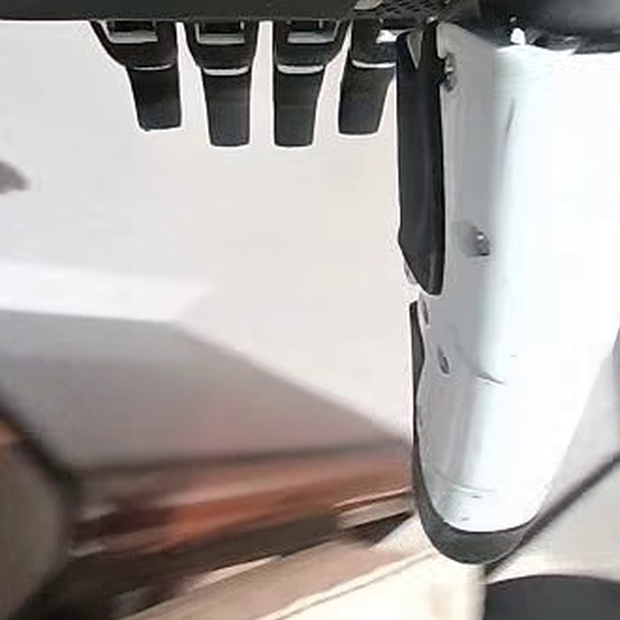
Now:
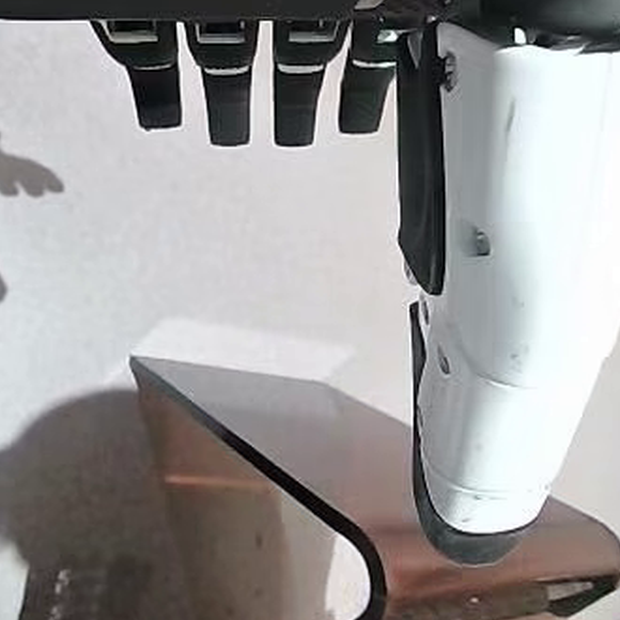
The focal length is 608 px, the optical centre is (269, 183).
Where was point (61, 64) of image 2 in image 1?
out of view
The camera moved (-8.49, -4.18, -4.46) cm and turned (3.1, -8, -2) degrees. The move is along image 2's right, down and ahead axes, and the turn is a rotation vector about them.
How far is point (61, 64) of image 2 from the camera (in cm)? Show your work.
Match in image 1: out of view, so can't triangulate
Estimated depth ≈ 50.2 cm
